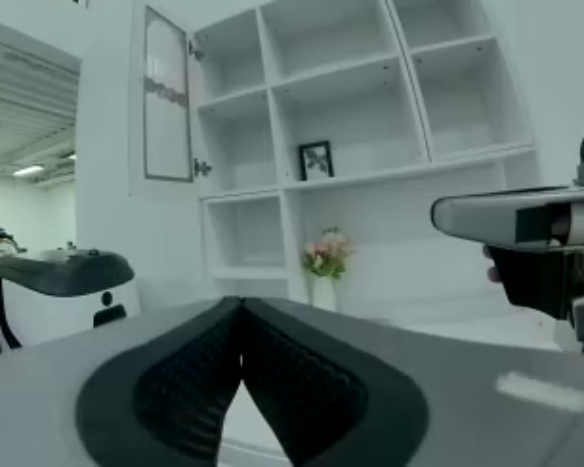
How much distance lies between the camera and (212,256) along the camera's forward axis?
934mm

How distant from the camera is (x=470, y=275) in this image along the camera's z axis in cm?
92.8

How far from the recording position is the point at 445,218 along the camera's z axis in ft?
0.59

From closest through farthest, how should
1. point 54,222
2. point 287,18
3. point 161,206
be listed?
point 287,18 < point 161,206 < point 54,222

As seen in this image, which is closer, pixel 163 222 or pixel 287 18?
pixel 287 18

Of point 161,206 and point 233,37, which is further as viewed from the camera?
point 161,206

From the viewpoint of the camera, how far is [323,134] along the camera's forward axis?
0.99 meters

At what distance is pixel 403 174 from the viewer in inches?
32.46

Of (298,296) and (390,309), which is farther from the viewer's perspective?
(390,309)

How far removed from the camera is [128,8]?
47.35 inches

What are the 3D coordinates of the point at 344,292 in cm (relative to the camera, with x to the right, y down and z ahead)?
(18.4, 20.9, 104.7)

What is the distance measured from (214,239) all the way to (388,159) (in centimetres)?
63.9

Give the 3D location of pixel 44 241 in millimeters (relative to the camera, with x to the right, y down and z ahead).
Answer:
(-5547, 475, 5204)

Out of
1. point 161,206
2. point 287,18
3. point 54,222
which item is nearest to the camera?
point 287,18

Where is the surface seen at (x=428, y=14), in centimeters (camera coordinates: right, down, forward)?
(54.2, -75.6, 83.6)

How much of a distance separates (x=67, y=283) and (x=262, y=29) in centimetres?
107.7

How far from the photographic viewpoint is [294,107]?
0.99 meters

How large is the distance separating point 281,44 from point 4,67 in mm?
2361

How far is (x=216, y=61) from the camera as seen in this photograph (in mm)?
1005

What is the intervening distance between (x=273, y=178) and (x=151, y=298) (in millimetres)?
836

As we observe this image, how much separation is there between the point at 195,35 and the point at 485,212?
3.591 feet

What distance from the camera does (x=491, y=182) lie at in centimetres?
87.9

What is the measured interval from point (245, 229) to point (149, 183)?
49.3 centimetres
